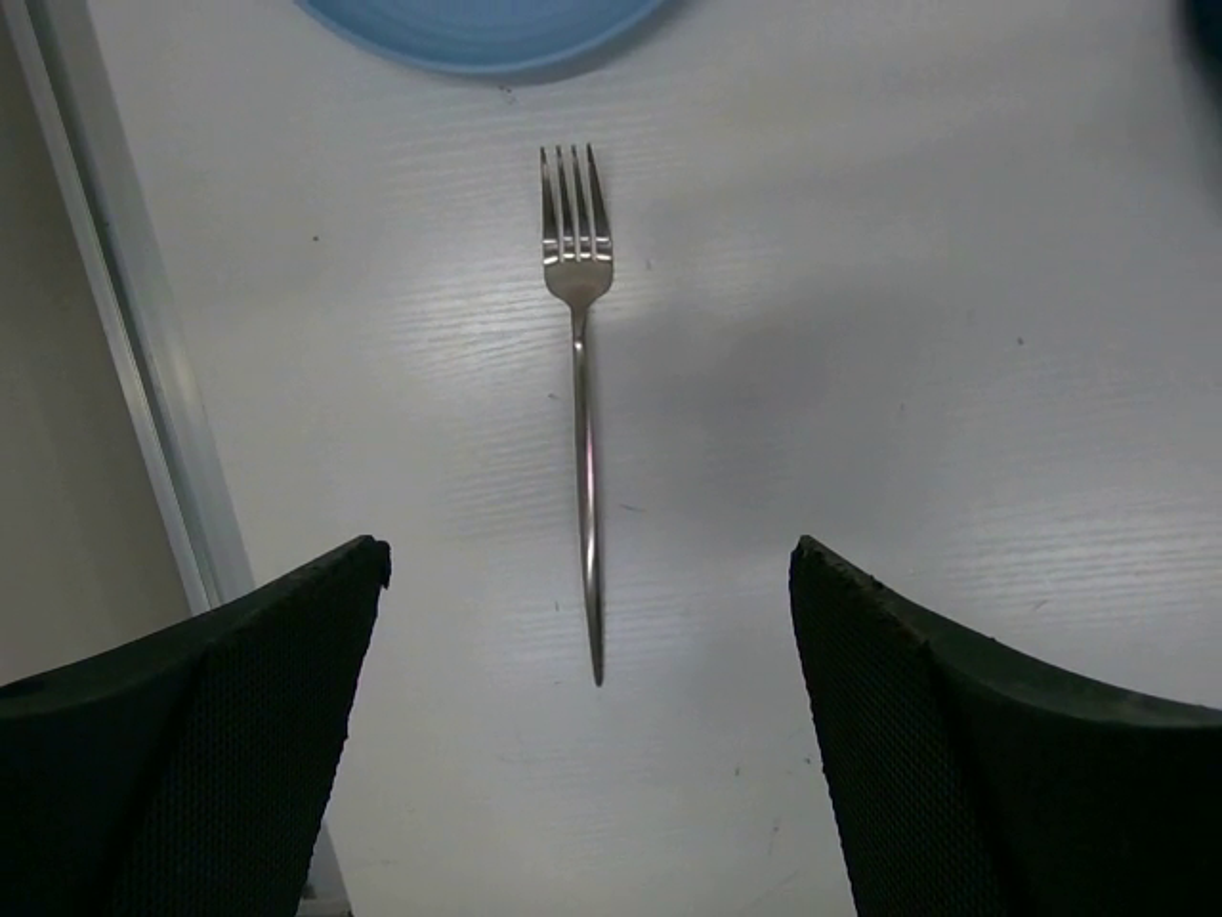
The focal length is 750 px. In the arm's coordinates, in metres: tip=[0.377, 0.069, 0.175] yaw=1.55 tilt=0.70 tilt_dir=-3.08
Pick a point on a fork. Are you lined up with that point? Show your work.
Fork: at (583, 383)
Where the gripper would land, going straight down: (627, 432)
Gap right in the picture ≈ -0.017 m
Gap up in the picture ≈ 0.021 m
Picture right, in the arm's axes = (cos(yaw), sin(yaw)) = (cos(1.55), sin(1.55)) = (0.021, 1.000)
Picture up, in the arm's axes = (-sin(yaw), cos(yaw)) = (-1.000, 0.021)
Move = gap right × picture right + gap up × picture up = -0.017 × (0.021, 1.000) + 0.021 × (-1.000, 0.021) = (-0.021, -0.017) m
Target = tip + move = (0.377, 0.069) + (-0.021, -0.017) = (0.356, 0.052) m
Length of the move = √((-0.021)² + (-0.017)²) = 0.027 m
Lined up (within 0.02 m)? 0.027 ≥ 0.02, so no
